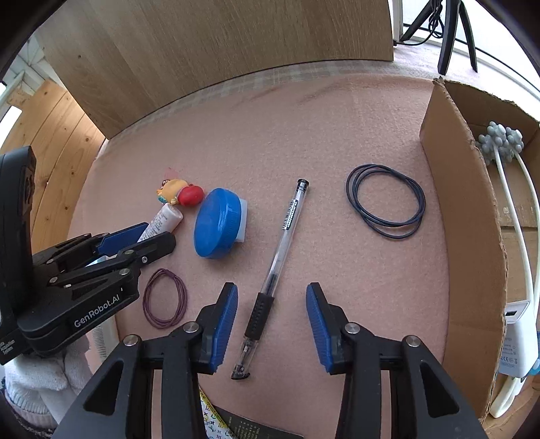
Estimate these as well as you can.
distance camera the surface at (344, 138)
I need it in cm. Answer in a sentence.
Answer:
In this image, the depth of the surface at (344, 138) is roughly 15.3 cm.
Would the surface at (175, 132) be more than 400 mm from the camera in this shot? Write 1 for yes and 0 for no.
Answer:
0
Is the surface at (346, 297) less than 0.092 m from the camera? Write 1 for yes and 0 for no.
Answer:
0
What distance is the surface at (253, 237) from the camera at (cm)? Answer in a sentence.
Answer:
Seen from the camera, the surface at (253, 237) lies at a depth of 15.0 cm.
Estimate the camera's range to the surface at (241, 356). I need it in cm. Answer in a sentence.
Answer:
Looking through the camera, the surface at (241, 356) is about 12.1 cm away.
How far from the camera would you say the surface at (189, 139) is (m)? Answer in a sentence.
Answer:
Looking through the camera, the surface at (189, 139) is about 0.210 m away.
